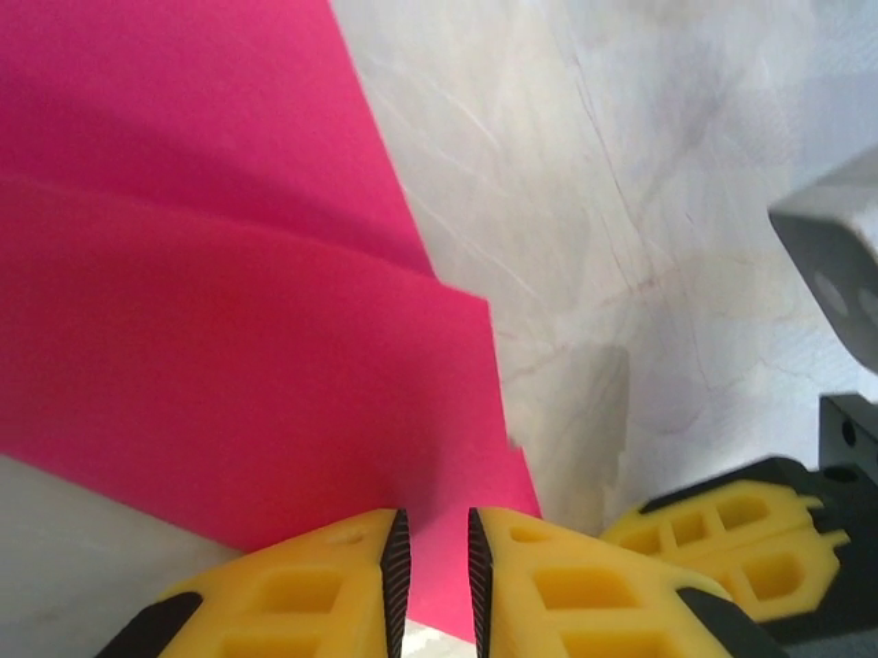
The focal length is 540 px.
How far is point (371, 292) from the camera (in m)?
0.084
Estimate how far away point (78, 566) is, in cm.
6.5
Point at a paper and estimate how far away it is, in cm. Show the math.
Position in the image: (257, 384)
Opposite edges: (195, 530), (310, 240)
Apparent span = sqrt((310 - 195)**2 + (530 - 240)**2) = 312 px
Real span ~ 4.3 cm
Distance from the camera = focal length * real span / apparent span = 540 * 4.3 / 312 = 7.4 cm
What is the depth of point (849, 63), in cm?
19.9
